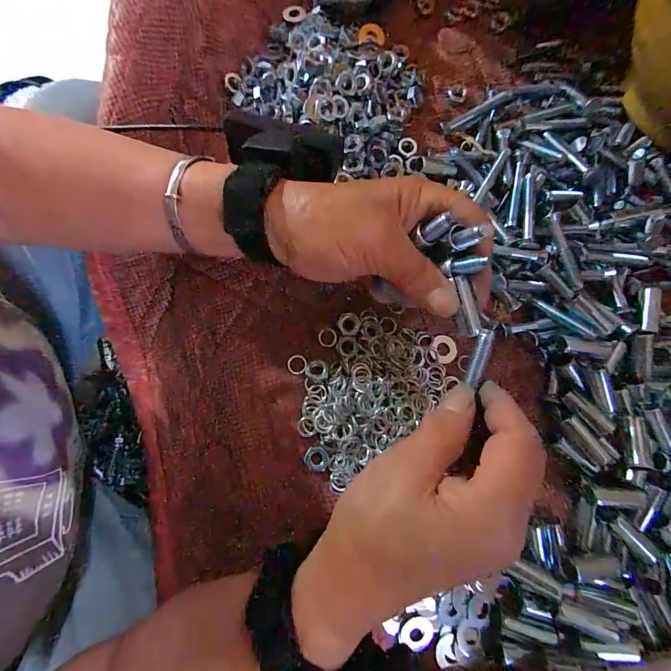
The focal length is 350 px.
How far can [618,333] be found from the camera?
244mm

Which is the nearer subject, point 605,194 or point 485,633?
point 485,633

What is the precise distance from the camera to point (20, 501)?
0.226m

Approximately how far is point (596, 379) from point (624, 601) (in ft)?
0.454

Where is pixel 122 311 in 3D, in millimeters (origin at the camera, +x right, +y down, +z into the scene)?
(-188, -21, 304)

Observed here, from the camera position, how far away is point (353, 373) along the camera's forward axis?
24.5 centimetres

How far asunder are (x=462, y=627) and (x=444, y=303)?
21.0cm

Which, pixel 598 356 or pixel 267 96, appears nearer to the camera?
pixel 598 356

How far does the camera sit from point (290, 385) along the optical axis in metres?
0.252

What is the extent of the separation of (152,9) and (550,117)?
1.051 ft

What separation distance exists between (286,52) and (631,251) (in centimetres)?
31.6

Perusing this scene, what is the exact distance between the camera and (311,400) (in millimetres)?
251

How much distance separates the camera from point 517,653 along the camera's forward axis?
0.696ft

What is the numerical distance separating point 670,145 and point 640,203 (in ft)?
0.159

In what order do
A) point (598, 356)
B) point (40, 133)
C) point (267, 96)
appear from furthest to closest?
1. point (267, 96)
2. point (598, 356)
3. point (40, 133)

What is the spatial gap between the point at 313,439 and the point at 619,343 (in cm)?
22.6

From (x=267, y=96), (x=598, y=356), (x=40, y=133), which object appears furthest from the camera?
(x=267, y=96)

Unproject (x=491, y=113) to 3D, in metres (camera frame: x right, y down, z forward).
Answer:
(0.130, -0.185, 0.289)

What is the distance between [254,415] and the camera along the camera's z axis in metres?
0.256

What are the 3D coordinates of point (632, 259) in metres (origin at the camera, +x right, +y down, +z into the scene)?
(0.220, -0.057, 0.256)

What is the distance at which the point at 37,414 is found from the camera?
228mm

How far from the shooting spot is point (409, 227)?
7.19 inches

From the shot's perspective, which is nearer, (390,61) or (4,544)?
(4,544)
